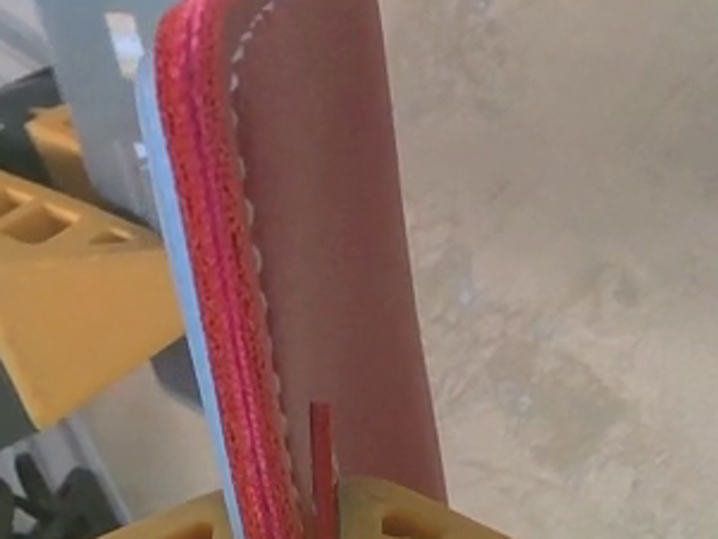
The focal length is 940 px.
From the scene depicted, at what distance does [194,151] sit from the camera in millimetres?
59

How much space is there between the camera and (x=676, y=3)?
43.2cm

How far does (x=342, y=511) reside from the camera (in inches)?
3.38

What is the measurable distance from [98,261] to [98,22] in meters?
0.040

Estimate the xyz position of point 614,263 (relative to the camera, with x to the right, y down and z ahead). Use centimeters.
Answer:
(10.5, -0.3, 39.9)

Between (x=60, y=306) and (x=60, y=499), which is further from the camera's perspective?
(x=60, y=499)

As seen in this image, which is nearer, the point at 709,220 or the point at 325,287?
the point at 325,287

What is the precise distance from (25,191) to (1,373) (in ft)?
0.113

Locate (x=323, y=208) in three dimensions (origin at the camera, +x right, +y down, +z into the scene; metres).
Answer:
(-0.004, -0.006, 0.097)

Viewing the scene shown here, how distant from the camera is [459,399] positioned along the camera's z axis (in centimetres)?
42.3

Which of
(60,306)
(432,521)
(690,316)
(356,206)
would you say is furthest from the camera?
(690,316)

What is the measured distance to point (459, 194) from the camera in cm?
47.5

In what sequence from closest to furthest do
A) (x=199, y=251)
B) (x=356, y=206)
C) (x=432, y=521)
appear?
(x=199, y=251) < (x=432, y=521) < (x=356, y=206)

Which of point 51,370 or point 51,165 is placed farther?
point 51,165

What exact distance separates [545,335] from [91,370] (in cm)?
27.3

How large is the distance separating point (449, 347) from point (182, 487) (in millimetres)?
185

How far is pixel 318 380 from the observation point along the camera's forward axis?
0.294ft

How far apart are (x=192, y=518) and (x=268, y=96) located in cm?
3.8

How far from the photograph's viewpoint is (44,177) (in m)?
0.201

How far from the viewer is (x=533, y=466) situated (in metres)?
0.385

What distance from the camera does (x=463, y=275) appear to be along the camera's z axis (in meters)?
0.450

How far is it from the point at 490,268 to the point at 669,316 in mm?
93

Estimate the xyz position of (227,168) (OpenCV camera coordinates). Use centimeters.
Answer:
(-0.9, -0.7, 6.1)
